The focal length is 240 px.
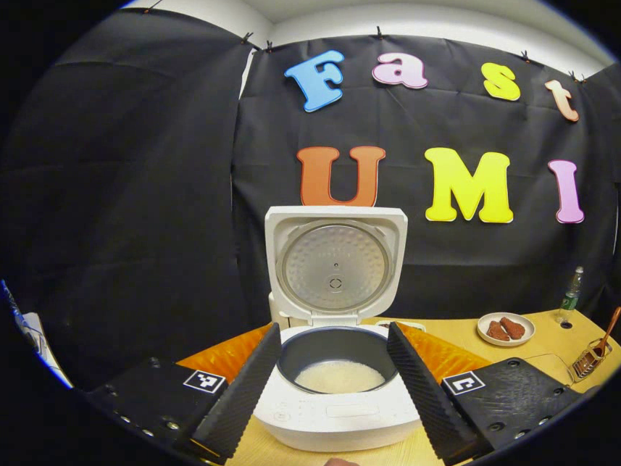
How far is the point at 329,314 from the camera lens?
40.3 cm

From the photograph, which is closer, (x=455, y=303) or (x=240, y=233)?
(x=455, y=303)

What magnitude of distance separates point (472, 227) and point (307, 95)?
2.735 ft

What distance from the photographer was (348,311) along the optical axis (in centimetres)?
39.9

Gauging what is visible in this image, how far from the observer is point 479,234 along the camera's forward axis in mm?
615

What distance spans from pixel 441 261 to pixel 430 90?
0.72 meters

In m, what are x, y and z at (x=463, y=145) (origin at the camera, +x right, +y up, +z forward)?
(0.510, 0.342, 0.607)

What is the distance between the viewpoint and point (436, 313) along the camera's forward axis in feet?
2.23

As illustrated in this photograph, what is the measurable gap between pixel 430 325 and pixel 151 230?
94.4 centimetres

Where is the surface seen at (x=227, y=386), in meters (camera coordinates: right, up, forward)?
(-0.038, -0.072, 0.072)

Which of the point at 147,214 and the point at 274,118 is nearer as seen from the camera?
the point at 147,214

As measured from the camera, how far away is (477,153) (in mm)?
592

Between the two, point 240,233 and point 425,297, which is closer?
point 425,297

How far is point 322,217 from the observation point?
343 millimetres

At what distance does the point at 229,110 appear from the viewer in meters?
0.79

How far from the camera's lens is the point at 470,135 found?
58.9 cm

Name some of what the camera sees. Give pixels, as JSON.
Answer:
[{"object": "pale wooden table", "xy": [388, 462]}, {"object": "small wire chopstick holder", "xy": [590, 361]}, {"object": "white rice cooker", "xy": [336, 412]}]

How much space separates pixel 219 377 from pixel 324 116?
89.0 cm
